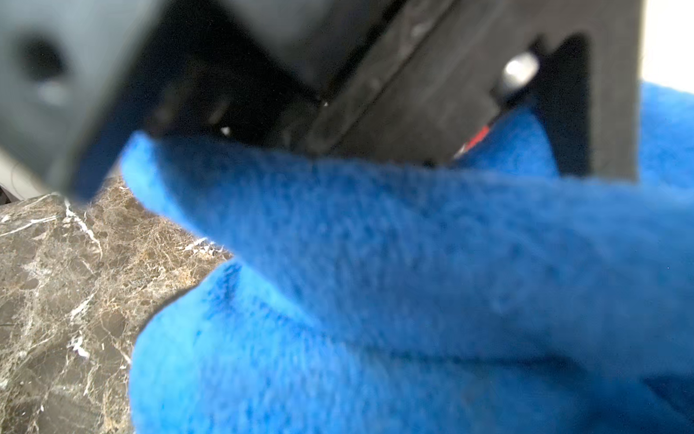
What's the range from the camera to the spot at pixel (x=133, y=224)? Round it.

I'd estimate 41 centimeters.

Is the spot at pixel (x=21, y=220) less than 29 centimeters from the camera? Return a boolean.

false

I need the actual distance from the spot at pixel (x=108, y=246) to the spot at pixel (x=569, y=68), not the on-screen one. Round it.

It comes to 48 centimeters.

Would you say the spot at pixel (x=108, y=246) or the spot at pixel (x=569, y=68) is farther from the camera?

The spot at pixel (x=108, y=246) is farther.

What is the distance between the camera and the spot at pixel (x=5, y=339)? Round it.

The spot at pixel (x=5, y=339) sits about 28 centimeters away.

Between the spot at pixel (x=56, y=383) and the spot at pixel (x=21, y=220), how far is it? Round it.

roughly 28 centimeters

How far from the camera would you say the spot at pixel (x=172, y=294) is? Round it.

The spot at pixel (x=172, y=294) sits about 33 centimeters away.

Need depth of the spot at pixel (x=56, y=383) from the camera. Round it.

Estimated at 25 centimeters.

